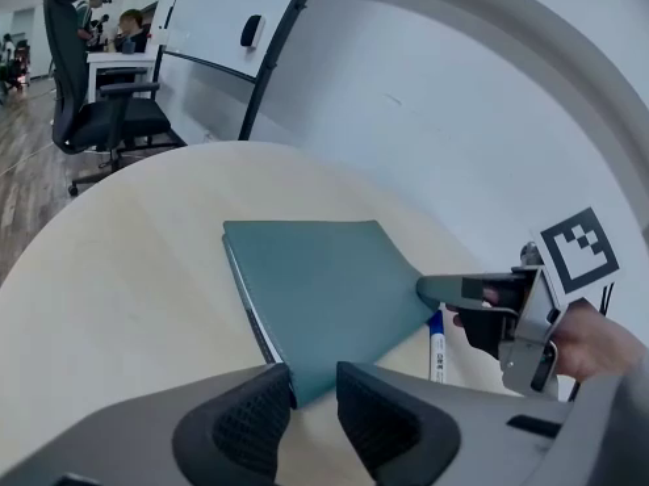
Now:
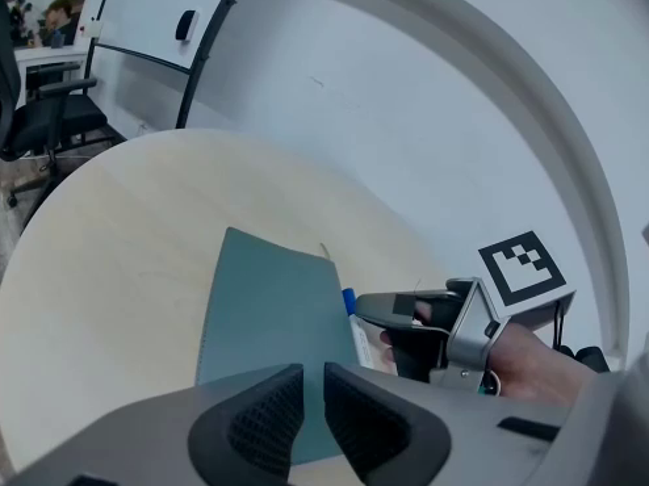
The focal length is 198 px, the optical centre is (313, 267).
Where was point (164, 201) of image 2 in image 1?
[193, 245]
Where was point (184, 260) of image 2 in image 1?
[206, 364]
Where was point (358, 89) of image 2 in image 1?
[439, 110]
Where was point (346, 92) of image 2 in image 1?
[425, 112]
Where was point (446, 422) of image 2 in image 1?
on the gripper
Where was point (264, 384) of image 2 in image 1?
on the gripper
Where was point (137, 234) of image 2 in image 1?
[139, 303]
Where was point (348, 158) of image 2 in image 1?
[424, 188]
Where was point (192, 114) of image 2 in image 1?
[256, 127]
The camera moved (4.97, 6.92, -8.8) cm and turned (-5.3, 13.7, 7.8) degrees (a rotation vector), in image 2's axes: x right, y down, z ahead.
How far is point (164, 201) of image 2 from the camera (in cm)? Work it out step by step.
Same point in image 1: (193, 245)
Lens distortion: too large to triangulate
Depth by eye ≈ 21.4 cm
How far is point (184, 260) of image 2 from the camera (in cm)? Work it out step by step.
Same point in image 1: (206, 364)
Lens distortion: too large to triangulate
Depth by eye ≈ 18.5 cm
